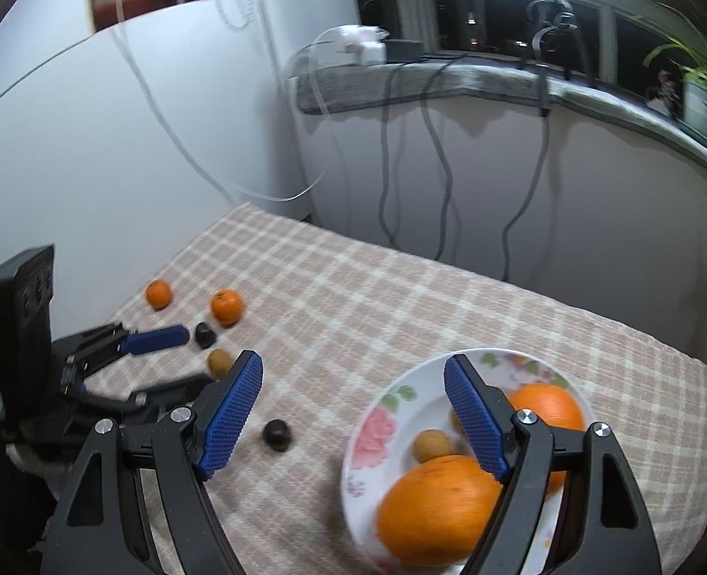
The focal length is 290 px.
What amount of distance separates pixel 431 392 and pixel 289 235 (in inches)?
11.17

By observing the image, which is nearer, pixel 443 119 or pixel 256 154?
pixel 443 119

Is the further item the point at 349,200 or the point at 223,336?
the point at 349,200

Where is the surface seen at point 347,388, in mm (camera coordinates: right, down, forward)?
(-5, 83, 228)

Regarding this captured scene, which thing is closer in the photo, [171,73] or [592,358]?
[592,358]

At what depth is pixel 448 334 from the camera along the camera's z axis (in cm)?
24.9

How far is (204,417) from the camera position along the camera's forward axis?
72 millimetres

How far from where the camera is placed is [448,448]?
6.23 inches

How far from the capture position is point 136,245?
0.347m

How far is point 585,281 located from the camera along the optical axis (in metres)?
0.371

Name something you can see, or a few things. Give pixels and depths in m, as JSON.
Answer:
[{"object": "table", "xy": [396, 293], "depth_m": 0.291}, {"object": "plum", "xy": [277, 434], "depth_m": 0.190}]

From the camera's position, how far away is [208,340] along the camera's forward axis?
0.273 m

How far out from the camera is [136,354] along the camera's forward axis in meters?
0.175

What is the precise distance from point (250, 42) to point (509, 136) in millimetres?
459

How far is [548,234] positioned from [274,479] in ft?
1.532

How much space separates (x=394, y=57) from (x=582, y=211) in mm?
363

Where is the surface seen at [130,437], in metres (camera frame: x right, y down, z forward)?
(-0.068, 0.047, 0.061)

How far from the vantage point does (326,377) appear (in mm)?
238
